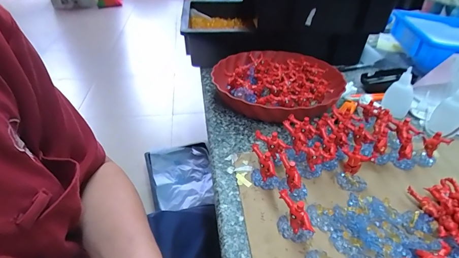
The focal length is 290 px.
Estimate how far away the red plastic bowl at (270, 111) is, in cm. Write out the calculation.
Endpoints: (211, 81), (346, 82)
Actual size ≈ 25.7 cm
Size in pixels = √((346 − 211)² + (82 − 81)²) = 135 px
Depth = focal length × actual size ÷ size in pixels = 290 × 25.7 ÷ 135 = 55.2 cm
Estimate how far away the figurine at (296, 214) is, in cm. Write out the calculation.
Endpoints: (281, 189), (297, 232)
Actual size ≈ 4.9 cm
Size in pixels = √((297 − 281)² + (232 − 189)²) = 46 px
Depth = focal length × actual size ÷ size in pixels = 290 × 4.9 ÷ 46 = 30.9 cm
